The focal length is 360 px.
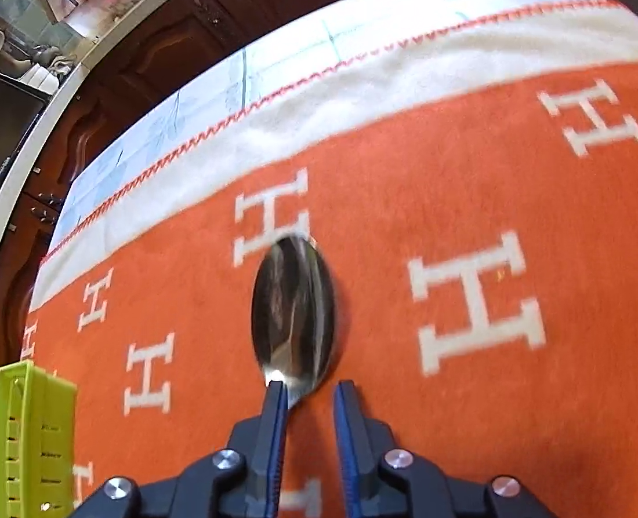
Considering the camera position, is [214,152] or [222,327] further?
[214,152]

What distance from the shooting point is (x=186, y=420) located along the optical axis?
0.15 metres

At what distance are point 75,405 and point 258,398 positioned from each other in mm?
180

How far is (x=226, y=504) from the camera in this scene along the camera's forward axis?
0.207 feet

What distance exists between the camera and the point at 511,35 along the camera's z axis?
16.5cm

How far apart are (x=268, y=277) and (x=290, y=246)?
0.01 meters

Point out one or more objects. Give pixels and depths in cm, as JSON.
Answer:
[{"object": "large spoon", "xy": [294, 305], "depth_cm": 13.0}, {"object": "green tray", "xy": [30, 456], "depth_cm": 15.3}]

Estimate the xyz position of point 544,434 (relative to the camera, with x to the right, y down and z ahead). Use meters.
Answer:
(0.074, 0.054, 0.087)

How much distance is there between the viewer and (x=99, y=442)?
177 mm

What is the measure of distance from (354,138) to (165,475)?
7.95 inches

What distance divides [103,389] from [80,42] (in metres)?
1.03

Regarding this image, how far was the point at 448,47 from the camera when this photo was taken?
7.18 inches

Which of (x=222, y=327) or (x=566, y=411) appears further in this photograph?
(x=222, y=327)

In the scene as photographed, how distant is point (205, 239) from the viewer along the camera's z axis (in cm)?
20.0

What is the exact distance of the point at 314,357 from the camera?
125mm

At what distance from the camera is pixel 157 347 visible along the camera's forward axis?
0.601ft

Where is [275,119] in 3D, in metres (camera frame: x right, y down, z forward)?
(-0.028, -0.092, 0.221)

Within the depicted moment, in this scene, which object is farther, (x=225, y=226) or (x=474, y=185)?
(x=225, y=226)
